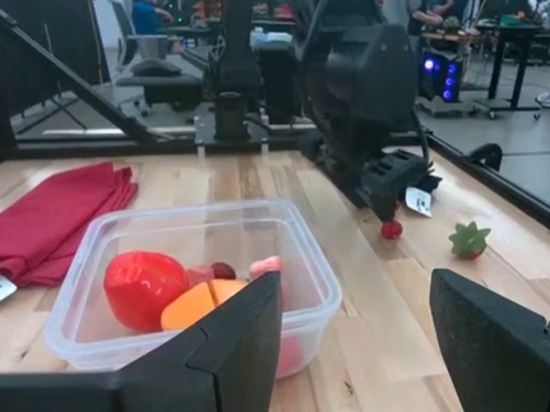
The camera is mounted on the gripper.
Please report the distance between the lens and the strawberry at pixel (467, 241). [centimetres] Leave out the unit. 39.8
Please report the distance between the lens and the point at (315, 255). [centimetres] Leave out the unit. 29.0
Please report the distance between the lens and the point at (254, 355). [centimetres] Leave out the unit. 7.4
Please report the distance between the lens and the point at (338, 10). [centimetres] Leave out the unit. 37.0
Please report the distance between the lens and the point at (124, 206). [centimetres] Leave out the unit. 54.3
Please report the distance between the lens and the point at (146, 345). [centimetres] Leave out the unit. 22.2
